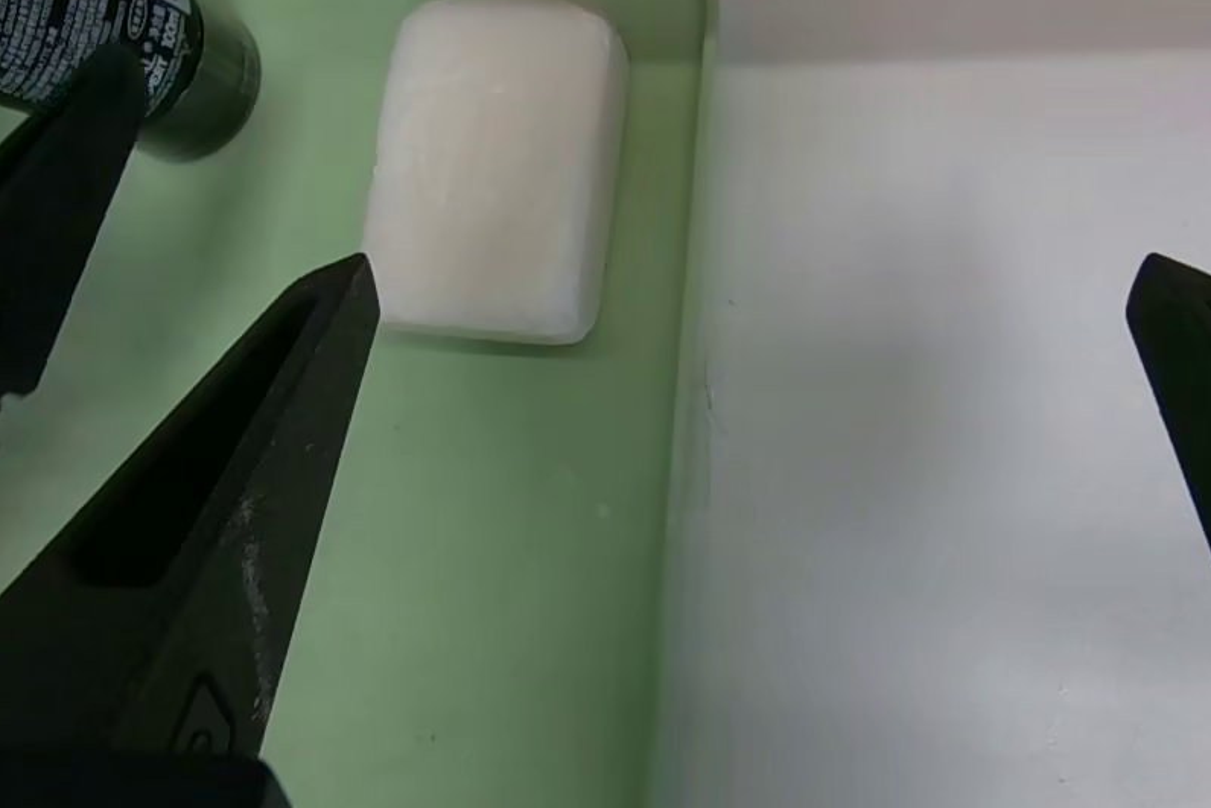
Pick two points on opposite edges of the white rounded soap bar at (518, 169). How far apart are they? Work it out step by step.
Real size ≈ 6.0 cm
Opposite edges: (376, 152), (614, 182)
Apparent size = √((614 − 376)² + (182 − 152)²) = 240 px
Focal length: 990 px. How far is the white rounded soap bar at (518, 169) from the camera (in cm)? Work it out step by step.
Distance from the camera = focal length × real size / apparent size = 990 × 6.0 / 240 = 24.8 cm
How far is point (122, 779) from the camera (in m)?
0.061
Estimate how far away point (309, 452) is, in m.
0.104
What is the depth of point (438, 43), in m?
0.247
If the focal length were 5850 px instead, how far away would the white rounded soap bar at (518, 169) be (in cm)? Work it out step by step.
Distance from the camera = focal length × real size / apparent size = 5850 × 6.0 / 240 = 146.2 cm
